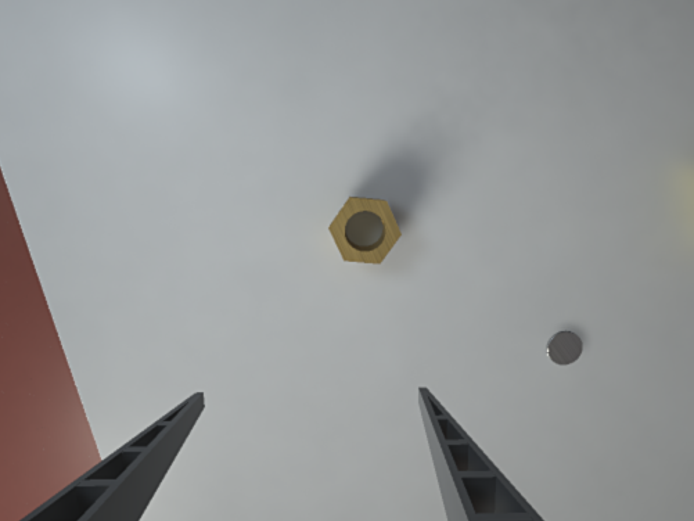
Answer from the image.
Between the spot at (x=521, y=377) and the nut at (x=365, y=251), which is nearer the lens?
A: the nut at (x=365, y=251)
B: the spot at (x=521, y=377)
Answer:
A
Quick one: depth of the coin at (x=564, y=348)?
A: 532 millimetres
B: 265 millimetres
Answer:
B
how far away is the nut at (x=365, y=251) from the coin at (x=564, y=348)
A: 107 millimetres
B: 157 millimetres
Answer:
B
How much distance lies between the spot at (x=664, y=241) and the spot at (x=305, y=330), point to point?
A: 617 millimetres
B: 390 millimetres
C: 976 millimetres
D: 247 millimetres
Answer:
D
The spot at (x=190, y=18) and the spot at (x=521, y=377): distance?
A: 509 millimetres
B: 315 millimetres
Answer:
B
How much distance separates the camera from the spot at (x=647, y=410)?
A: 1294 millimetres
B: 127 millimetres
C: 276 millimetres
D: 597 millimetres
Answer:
C
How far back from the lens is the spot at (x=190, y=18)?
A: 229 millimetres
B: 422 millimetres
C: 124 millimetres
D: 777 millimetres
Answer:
A
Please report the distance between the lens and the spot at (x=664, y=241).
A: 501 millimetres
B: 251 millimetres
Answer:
B
